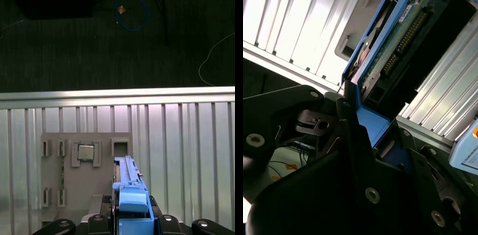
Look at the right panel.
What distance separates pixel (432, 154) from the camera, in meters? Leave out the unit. 0.122
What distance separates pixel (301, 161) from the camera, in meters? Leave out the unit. 1.447
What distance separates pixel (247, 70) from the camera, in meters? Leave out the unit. 1.246
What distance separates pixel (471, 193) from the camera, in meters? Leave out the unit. 0.102
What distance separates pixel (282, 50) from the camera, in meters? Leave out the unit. 0.412
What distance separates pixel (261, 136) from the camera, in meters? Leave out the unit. 0.069
